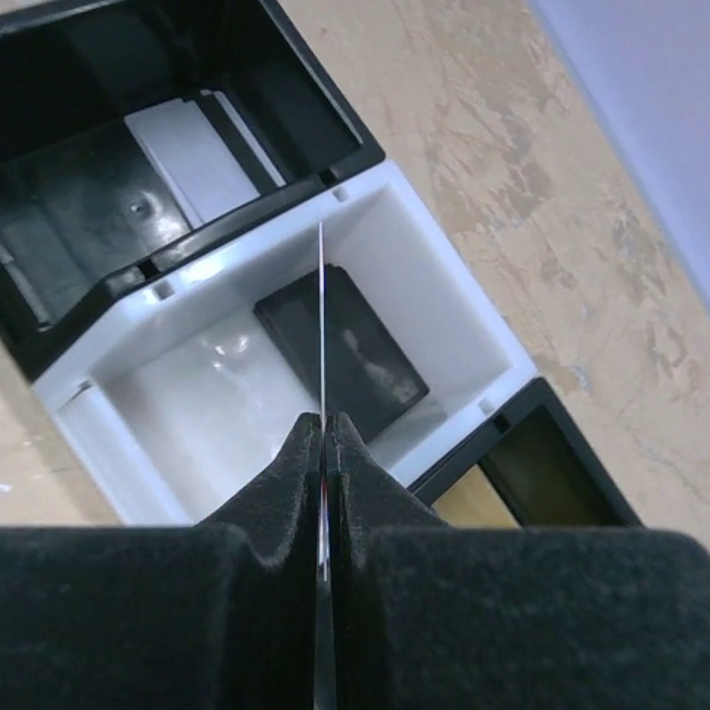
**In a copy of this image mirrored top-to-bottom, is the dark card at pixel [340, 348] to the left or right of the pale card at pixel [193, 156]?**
right

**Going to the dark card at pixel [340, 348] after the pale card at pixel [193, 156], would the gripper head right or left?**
right

